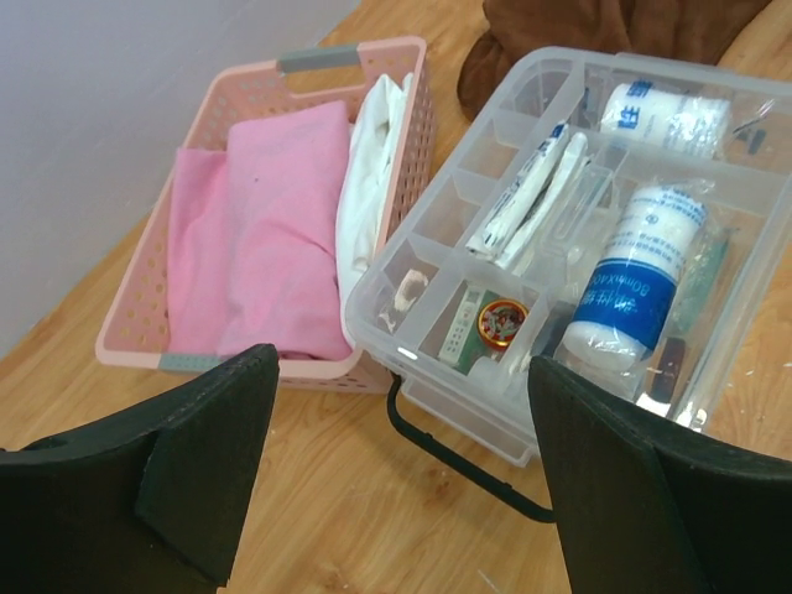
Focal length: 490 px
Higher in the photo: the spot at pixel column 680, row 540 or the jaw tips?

The jaw tips are higher in the photo.

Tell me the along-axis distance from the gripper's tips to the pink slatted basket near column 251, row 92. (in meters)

It's 0.365 m.

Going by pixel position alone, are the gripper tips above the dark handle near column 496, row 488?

Yes.

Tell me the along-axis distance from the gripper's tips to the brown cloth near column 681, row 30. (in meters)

It's 0.363 m.

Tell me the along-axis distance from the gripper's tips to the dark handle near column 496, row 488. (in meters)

It's 0.024 m.

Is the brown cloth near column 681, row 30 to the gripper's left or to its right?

From what I can see, right.

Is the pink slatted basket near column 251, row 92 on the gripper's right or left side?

Left, as far as I can tell.

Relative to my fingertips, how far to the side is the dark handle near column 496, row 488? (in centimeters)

Approximately 5.9 cm to the right.

